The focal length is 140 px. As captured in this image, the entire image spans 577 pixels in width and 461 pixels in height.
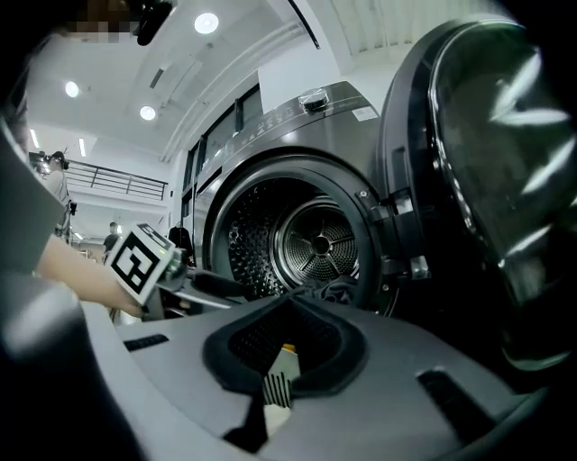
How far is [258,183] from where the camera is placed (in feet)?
1.00

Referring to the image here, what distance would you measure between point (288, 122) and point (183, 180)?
15.830 feet

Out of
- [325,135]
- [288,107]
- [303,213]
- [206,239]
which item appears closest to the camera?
[325,135]

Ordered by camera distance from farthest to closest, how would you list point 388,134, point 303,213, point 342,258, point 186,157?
point 186,157
point 303,213
point 342,258
point 388,134

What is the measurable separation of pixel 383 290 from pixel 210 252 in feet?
1.41

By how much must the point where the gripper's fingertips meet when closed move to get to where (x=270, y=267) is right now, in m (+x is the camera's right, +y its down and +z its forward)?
(-0.090, 0.169, 0.629)

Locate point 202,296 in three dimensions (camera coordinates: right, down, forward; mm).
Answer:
(-105, 84, 140)

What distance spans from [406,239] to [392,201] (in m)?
0.05

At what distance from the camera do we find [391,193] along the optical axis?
0.12 metres

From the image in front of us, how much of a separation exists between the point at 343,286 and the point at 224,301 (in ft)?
0.88

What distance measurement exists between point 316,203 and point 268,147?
47.9cm

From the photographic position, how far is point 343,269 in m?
0.62

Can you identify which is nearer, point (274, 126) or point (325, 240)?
point (274, 126)

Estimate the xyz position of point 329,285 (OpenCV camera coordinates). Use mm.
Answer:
(104, 146, 319)

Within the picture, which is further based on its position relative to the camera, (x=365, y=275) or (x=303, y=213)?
(x=303, y=213)

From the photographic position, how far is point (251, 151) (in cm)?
29.0

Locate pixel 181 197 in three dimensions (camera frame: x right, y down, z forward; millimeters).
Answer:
(-3261, -934, 3481)

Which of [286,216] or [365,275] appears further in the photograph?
[286,216]

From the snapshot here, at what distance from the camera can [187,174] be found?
11.806ft

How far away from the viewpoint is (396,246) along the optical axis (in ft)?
0.42

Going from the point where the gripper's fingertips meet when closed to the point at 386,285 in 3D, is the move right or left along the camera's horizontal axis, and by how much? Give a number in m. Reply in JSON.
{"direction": "right", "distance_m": 0.147}

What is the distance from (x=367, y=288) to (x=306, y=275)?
1.816ft

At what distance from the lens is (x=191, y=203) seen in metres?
3.43

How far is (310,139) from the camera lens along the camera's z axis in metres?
0.23

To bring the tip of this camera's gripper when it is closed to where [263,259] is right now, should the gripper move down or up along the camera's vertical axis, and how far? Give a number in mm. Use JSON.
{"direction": "down", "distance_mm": 121}

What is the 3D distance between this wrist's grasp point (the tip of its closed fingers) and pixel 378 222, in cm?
14.8

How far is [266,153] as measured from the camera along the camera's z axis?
27.5cm
